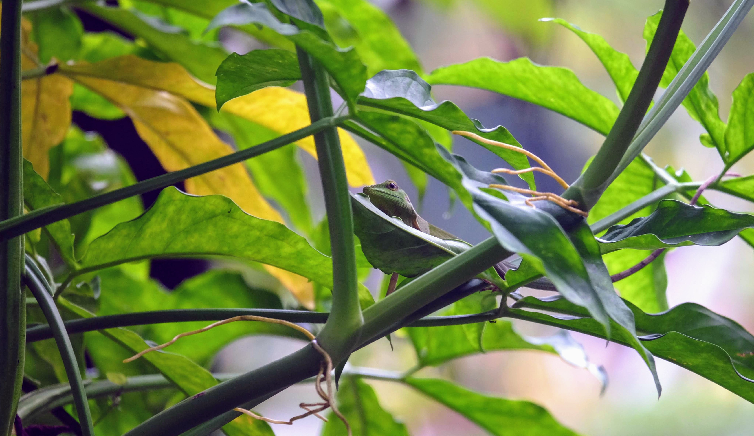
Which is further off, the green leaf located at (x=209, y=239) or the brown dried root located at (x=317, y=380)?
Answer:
the green leaf
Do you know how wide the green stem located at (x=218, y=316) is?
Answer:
approx. 0.2 inches
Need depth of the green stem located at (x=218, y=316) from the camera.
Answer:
approx. 9.6 inches
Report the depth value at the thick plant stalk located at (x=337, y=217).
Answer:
approx. 8.6 inches
